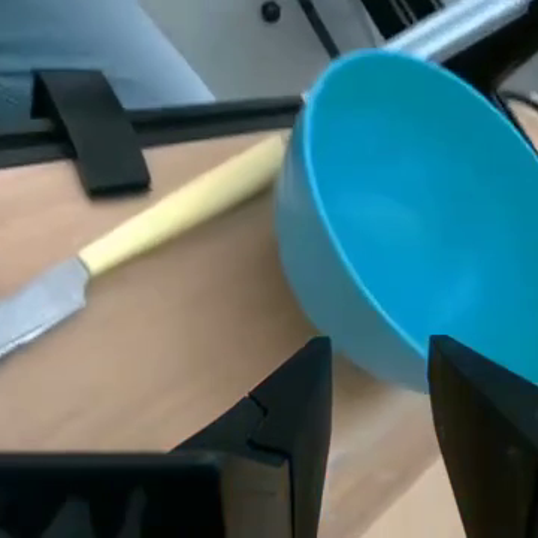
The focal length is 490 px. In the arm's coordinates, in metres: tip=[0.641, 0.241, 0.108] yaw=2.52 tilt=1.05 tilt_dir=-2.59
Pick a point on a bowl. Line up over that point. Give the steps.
Bowl: at (429, 244)
Spot straight below the gripper: (219, 436)
Error right in the image ≈ 0.091 m
Error up in the image ≈ 0.105 m
Image right, in the arm's axes = (cos(yaw), sin(yaw)) = (cos(2.52), sin(2.52)) = (-0.813, 0.582)
Image up, in the arm's axes = (-sin(yaw), cos(yaw)) = (-0.582, -0.813)
Move = error right × image right + error up × image up = 0.091 × (-0.813, 0.582) + 0.105 × (-0.582, -0.813) = (-0.135, -0.032) m
Goal = tip + move = (0.641, 0.241) + (-0.135, -0.032) = (0.506, 0.209) m
Distance to move = √((-0.135)² + (-0.032)²) = 0.139 m
Already lined up (within 0.02 m)? 0.139 ≥ 0.02, so no
